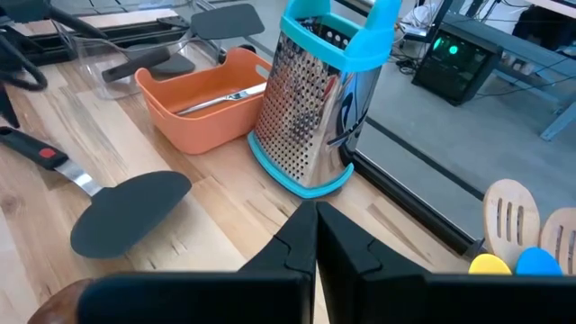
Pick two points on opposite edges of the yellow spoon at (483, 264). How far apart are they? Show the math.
Physical size ≈ 3.1 cm
Edge pixels: (471, 264), (505, 264)
Size in the image = 505 − 471 = 34 px
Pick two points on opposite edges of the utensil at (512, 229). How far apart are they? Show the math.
Physical size ≈ 8.9 cm
Edge pixels: (510, 179), (514, 267)
Size in the image = √((514 − 510)² + (267 − 179)²) = 88 px
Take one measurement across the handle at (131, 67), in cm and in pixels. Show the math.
Physical size ≈ 11.7 cm
Edge pixels: (104, 79), (168, 51)
Size in the image = √((168 − 104)² + (79 − 51)²) = 70 px
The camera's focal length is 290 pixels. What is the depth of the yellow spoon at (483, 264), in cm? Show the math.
Depth = focal length × physical size / size in the image = 290 × 3.1 / 34 = 26.4 cm
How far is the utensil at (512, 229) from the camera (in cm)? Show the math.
Depth = focal length × physical size / size in the image = 290 × 8.9 / 88 = 29.3 cm
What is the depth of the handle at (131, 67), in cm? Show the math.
Depth = focal length × physical size / size in the image = 290 × 11.7 / 70 = 48.5 cm
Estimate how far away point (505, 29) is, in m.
2.665
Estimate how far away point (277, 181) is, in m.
0.414
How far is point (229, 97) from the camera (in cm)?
46.5
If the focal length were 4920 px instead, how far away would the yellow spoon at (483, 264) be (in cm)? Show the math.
Depth = focal length × physical size / size in the image = 4920 × 3.1 / 34 = 448.6 cm
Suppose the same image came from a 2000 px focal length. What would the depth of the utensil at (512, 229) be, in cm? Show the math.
Depth = focal length × physical size / size in the image = 2000 × 8.9 / 88 = 202.3 cm
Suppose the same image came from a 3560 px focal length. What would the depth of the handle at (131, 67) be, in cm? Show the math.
Depth = focal length × physical size / size in the image = 3560 × 11.7 / 70 = 595.0 cm
